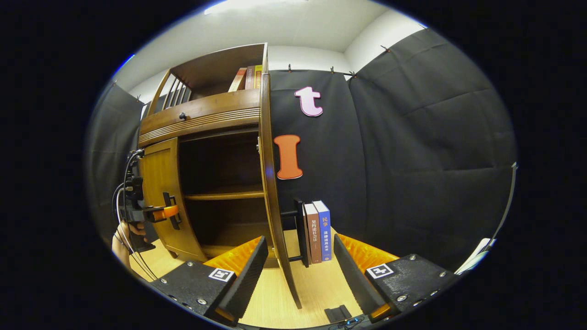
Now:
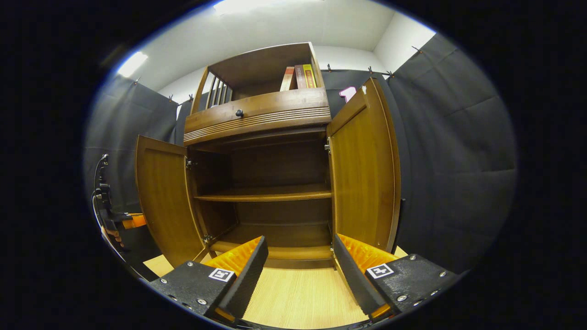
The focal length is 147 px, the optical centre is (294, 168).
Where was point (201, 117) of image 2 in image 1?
[154, 119]
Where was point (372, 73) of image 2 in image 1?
[333, 73]
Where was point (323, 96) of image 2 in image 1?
[259, 97]
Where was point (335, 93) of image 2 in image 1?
[290, 93]
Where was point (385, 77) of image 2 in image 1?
[346, 77]
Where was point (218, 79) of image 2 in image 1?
[178, 81]
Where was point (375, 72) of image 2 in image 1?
[336, 72]
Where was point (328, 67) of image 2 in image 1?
[289, 67]
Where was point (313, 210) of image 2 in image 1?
[260, 210]
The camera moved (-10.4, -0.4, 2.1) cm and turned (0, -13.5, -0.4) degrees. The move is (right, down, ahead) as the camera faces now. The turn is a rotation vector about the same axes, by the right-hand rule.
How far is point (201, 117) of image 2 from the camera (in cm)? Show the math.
Same point in image 1: (154, 119)
Lens distortion: too large to triangulate
Depth ≈ 43.5 cm
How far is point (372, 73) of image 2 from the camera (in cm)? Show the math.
Same point in image 1: (333, 73)
Lens distortion: too large to triangulate
Depth ≈ 96.8 cm
